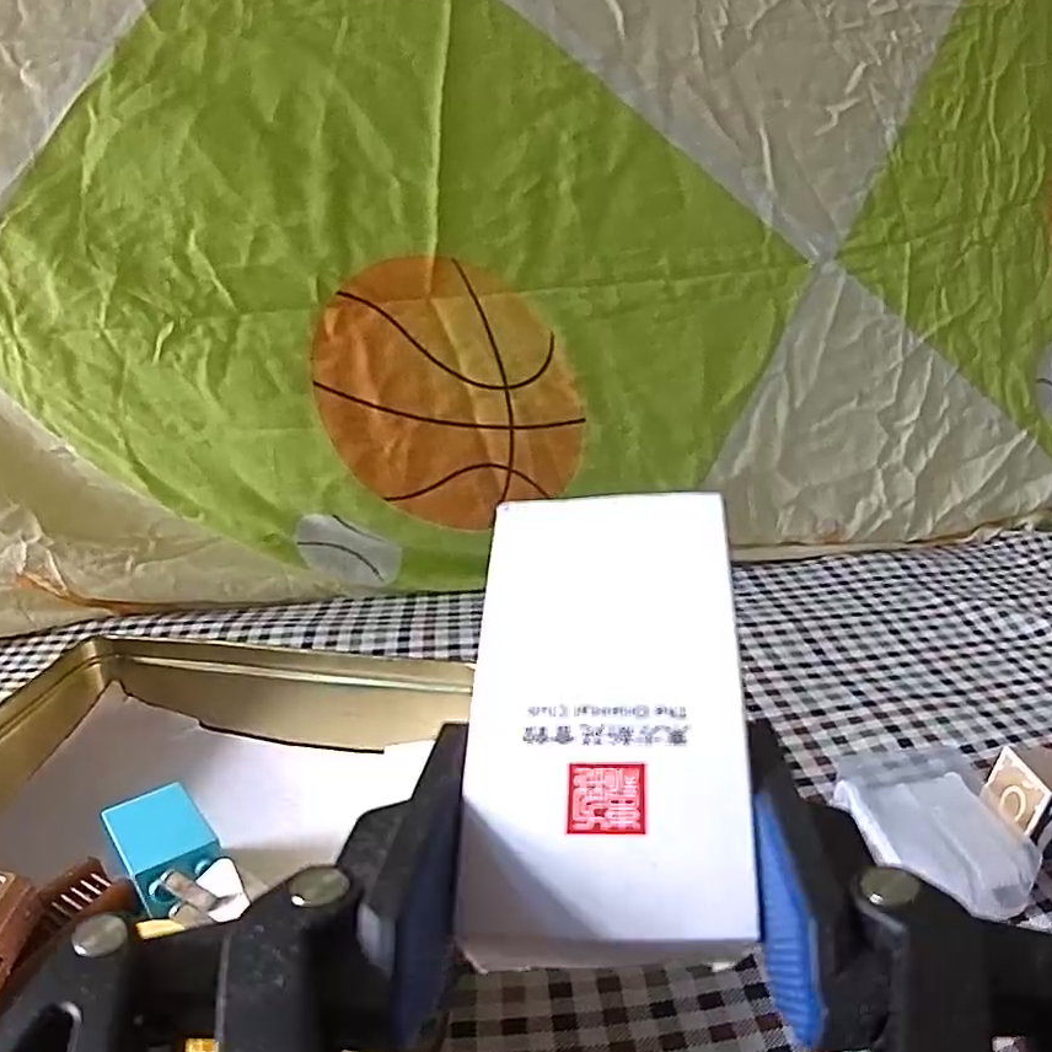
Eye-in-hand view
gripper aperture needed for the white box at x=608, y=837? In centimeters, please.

4cm

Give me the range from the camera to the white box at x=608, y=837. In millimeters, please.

95mm

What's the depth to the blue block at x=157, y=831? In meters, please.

0.19m

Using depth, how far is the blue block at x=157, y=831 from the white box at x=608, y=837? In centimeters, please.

18cm

